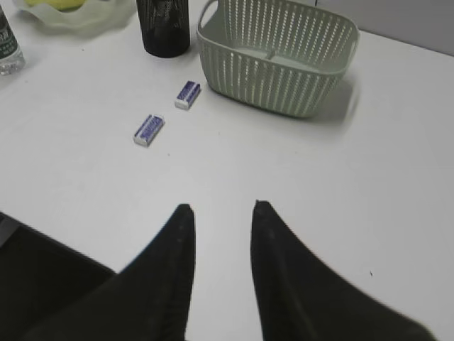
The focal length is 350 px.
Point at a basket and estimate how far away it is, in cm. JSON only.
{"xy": [274, 55], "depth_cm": 57.4}
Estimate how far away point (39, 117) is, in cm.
47.0
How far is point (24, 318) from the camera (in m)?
1.013
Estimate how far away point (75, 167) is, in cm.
42.5
